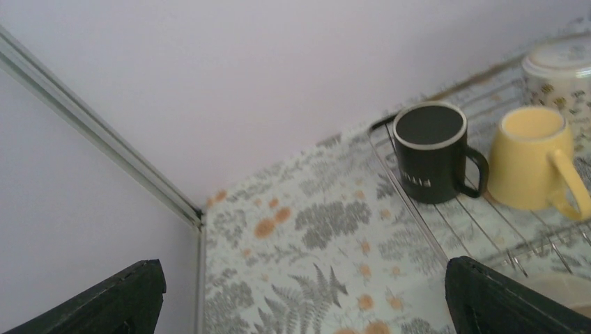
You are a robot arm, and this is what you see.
A person stands opposite the camera, facing it. Is 'reach right from the mug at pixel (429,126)' the right advice for getting the handle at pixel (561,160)?
No
A guess about which side of the handle the mug is on turned out correct. Which side was guessed, right or left?
Left
